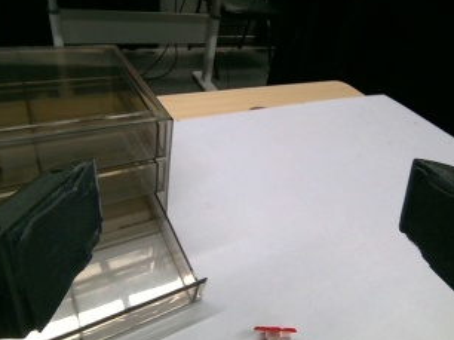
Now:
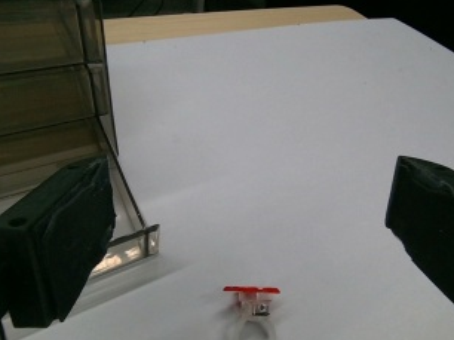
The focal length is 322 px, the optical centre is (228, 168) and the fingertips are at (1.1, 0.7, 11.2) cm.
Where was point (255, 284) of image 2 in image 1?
[278, 325]
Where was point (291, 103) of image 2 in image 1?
[301, 174]
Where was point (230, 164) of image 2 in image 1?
[255, 226]
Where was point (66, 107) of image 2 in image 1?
[136, 188]
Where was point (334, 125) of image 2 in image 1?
[338, 193]
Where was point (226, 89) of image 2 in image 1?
[246, 162]
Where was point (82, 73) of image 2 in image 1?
[152, 164]
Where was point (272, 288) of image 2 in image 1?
[291, 328]
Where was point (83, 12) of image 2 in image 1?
[160, 127]
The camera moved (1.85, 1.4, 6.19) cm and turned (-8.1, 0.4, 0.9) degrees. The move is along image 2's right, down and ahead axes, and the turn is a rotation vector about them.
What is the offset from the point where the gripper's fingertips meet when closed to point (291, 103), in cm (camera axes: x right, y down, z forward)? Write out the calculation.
Same point in image 1: (301, 174)
Lens distortion: small
Corrected for the turn = (301, 174) rotated by (8.1, -0.4, -0.9) degrees = (299, 127)
Shift in y = 127 - 103 = 24 px
Pixels from centre = 127 - 168 = -41 px
Depth = (focal length * move down - pixels from centre * move ahead) / shift = (322 * 1.4 - (-41) * 6.19) / 24 = (450.8 - (-253.79)) / 24 = 704.59 / 24 = 29.4 cm
Right of the camera = (x - centre x) * depth / focal length = (291 - 228) * 29.4 / 322 = 5.8 cm
Down from the camera = (y - centre y) * depth / focal length = (103 - 168) * 29.4 / 322 = -5.9 cm
Offset = (right, down, depth) - fingertips = (5.8, -5.9, 29.4) - (1.1, 0.7, 11.2) = (4.7, -6.6, 18.2) cm
Is that point where the fingertips would close? no
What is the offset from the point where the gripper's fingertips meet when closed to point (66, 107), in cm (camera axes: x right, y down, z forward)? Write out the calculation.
Same point in image 1: (136, 188)
Lens distortion: small
Corrected for the turn = (136, 188) rotated by (8.1, -0.4, -0.9) degrees = (133, 144)
Shift in x = 133 - 66 = 67 px
Pixels from centre = 133 - 228 = -95 px
Depth = (focal length * move right - pixels from centre * move ahead) / shift = (322 * 1.85 - (-95) * 6.19) / 67 = (595.7 - (-588.05)) / 67 = 1183.75 / 67 = 17.7 cm
Right of the camera = (x - centre x) * depth / focal length = (66 - 228) * 17.7 / 322 = -8.9 cm
Down from the camera = (y - centre y) * depth / focal length = (107 - 168) * 17.7 / 322 = -3.4 cm
Offset = (right, down, depth) - fingertips = (-8.9, -3.4, 17.7) - (1.1, 0.7, 11.2) = (-10.0, -4.1, 6.5) cm
Is that point where the fingertips would close? no
